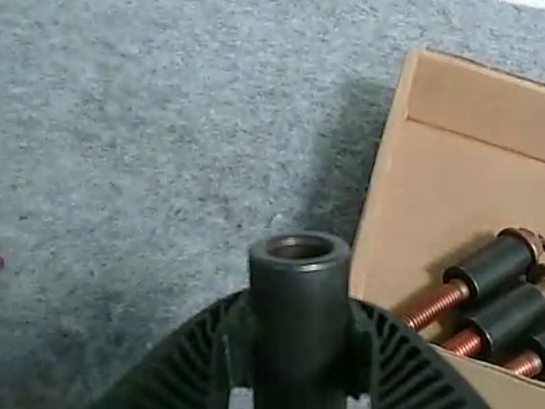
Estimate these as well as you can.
Relative to the camera, pixel (460,335) sits at a depth of 0.212 metres.
Relative to the camera, pixel (495,259) sits at a depth of 0.232 metres.
Relative to the camera, pixel (84,78) sits at a depth of 0.291 metres.
Relative to the camera, pixel (304,122) sits at a depth of 0.295 metres.
Relative to the camera, pixel (20,261) sits at a depth of 0.223 metres.
Relative to the camera, pixel (274,97) sits at a depth of 0.304 metres.
